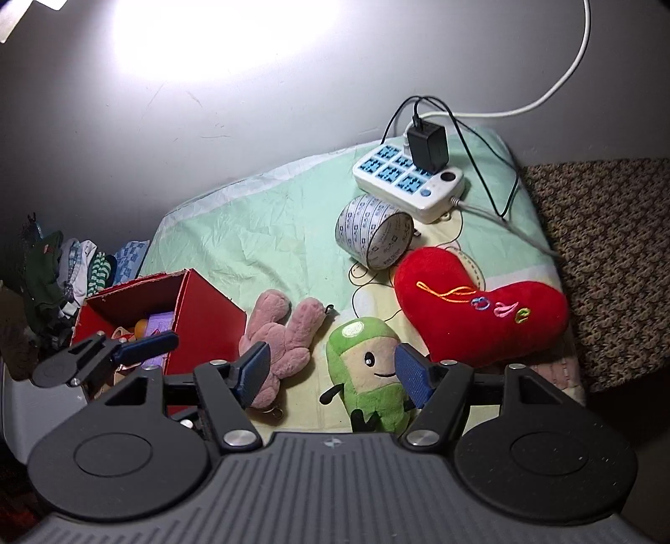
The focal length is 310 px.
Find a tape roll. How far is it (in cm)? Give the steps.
Location: (373, 231)
Opposite edges: (353, 256), (393, 206)
Span in pixels = sqrt((393 - 353)^2 + (256 - 206)^2) = 64 px
Physical span ≈ 7.5 cm
Distance = focal length * physical span / span in pixels = 310 * 7.5 / 64 = 36.3 cm
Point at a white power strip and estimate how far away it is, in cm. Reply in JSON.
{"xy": [387, 173], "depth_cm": 44.1}
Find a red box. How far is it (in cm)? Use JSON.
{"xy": [210, 325], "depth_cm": 35.7}
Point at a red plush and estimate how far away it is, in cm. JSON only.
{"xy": [464, 324], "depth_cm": 25.9}
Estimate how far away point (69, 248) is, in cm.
54.7
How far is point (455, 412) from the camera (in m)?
0.065
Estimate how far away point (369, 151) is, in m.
0.484
